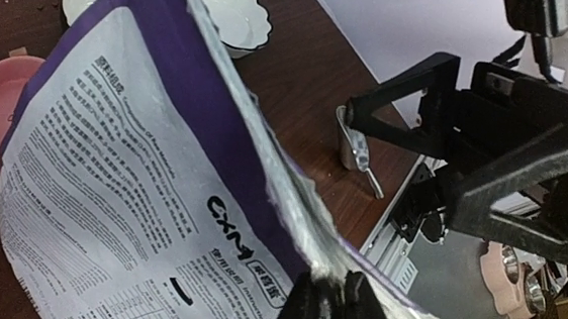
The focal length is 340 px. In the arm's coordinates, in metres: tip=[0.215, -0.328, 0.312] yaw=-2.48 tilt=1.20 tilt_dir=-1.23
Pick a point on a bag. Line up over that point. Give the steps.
Bag: at (138, 163)
Spot straight below the gripper: (146, 301)
Error right in the picture ≈ -0.057 m
Error up in the picture ≈ 0.054 m
Picture right, in the arm's axes = (cos(yaw), sin(yaw)) = (cos(-2.48), sin(-2.48)) = (-0.789, -0.614)
Picture up, in the arm's axes = (-sin(yaw), cos(yaw)) = (0.614, -0.789)
Move = error right · picture right + error up · picture up = -0.057 · (-0.789, -0.614) + 0.054 · (0.614, -0.789) = (0.078, -0.008) m
Goal = tip + move = (0.215, -0.328) + (0.078, -0.008) = (0.293, -0.336) m
Length of the move = √(0.078² + (-0.008)²) = 0.078 m
Lined up to begin with (within 0.02 m)? 0.078 ≥ 0.02, so no
